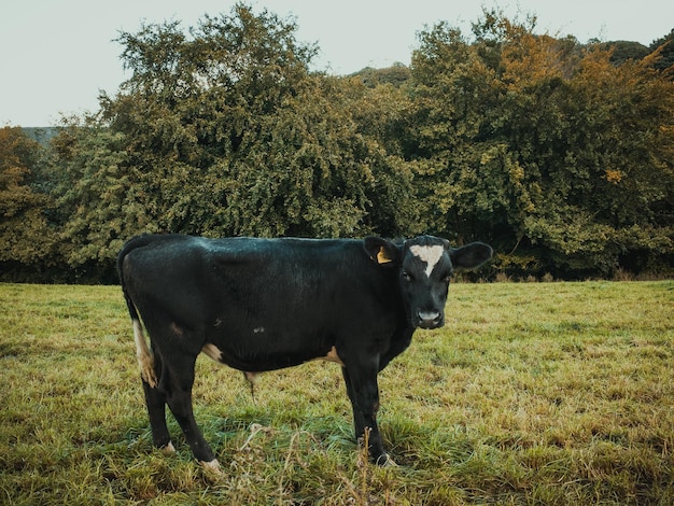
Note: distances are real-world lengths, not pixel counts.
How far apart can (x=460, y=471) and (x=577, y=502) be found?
0.77 meters

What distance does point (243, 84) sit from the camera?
74.9ft

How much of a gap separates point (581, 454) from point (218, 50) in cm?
2374

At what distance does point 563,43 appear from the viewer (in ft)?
95.2

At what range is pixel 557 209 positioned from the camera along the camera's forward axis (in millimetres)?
24344

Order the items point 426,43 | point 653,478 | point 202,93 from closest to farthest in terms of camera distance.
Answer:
1. point 653,478
2. point 202,93
3. point 426,43

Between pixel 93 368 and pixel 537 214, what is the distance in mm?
21687

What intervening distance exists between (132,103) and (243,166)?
21.2 ft

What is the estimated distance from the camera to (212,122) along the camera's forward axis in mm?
21938

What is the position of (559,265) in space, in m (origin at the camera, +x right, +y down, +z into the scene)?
(10.80, 0.60, 24.78)

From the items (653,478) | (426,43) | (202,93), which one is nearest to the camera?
(653,478)

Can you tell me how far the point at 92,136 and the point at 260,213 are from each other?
9717 mm

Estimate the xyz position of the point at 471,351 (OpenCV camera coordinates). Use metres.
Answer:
(2.02, 1.48, 7.68)

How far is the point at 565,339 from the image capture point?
8.27m

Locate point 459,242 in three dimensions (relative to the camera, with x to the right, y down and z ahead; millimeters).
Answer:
(6275, -525, 26203)

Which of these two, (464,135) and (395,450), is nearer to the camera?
(395,450)

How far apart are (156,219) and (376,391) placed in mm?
20541

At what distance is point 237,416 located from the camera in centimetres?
477

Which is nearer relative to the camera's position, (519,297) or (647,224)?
(519,297)

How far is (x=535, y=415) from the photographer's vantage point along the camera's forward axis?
486 centimetres

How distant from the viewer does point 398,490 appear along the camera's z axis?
3414mm

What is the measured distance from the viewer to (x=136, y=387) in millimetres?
5902

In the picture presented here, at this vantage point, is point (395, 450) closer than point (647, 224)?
Yes
